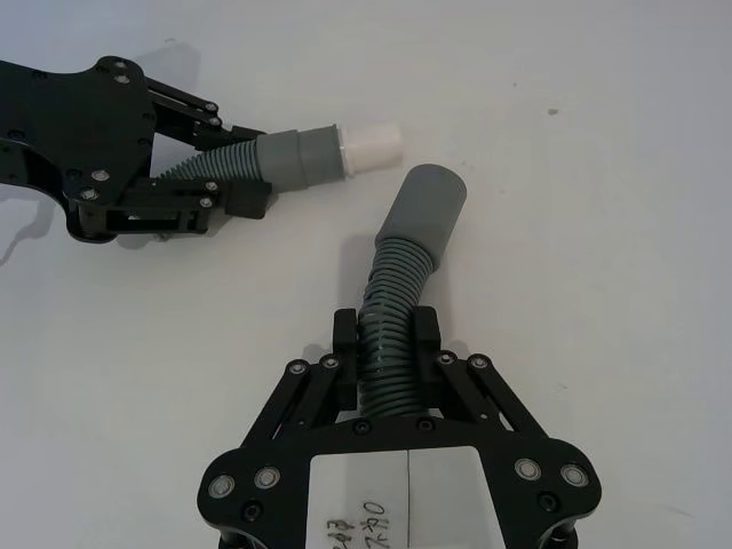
(1) Can you tell me whether pixel (467, 468) or the plain socket cuff @ (424, 204) is closer to the camera?
Solution: pixel (467, 468)
(2) Is pixel (196, 36) at a shallower depth than pixel (451, 254)? True or false?
Solution: false
(3) Do you think pixel (490, 229) or pixel (187, 86) is closer to the camera?
Solution: pixel (490, 229)
